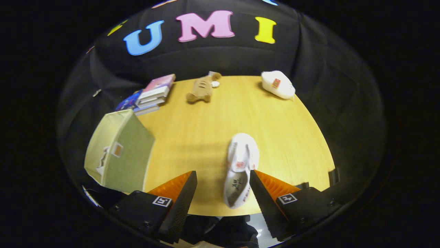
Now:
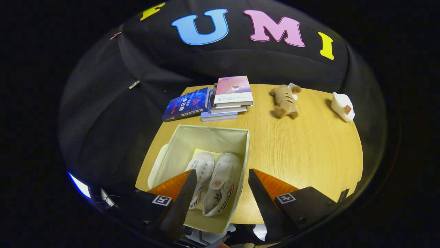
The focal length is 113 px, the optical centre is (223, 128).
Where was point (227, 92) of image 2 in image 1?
[150, 89]
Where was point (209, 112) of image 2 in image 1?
[138, 107]
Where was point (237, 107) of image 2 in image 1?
[155, 100]
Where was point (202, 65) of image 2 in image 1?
[145, 71]
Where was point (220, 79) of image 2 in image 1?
[153, 80]
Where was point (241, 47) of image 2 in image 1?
[173, 50]
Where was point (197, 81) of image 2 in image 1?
[143, 84]
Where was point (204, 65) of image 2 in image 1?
[146, 70]
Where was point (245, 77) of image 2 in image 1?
[172, 75]
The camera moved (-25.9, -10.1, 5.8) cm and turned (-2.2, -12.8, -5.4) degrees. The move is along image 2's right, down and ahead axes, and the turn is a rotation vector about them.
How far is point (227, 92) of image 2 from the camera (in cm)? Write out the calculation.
Match in image 1: (150, 89)
Lens distortion: too large to triangulate
Depth ≈ 47.2 cm
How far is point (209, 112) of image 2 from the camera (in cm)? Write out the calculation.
Match in image 1: (138, 107)
Lens distortion: too large to triangulate
Depth ≈ 48.9 cm
